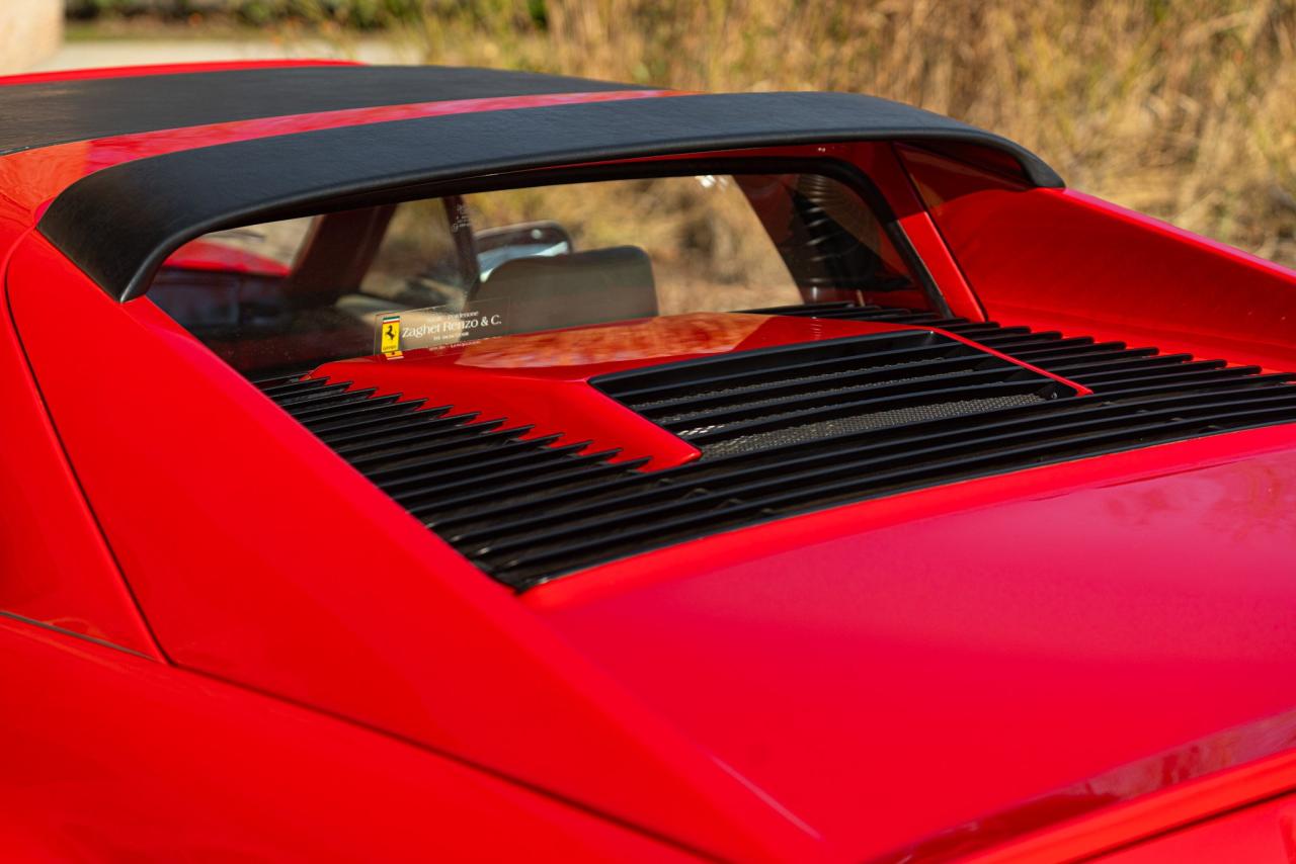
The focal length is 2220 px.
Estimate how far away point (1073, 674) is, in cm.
189.3
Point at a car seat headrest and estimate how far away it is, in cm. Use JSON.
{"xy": [573, 287], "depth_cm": 290.3}
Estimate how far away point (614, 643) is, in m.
1.92
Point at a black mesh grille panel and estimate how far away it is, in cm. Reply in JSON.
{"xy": [823, 389], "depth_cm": 248.2}
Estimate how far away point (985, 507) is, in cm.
214.0
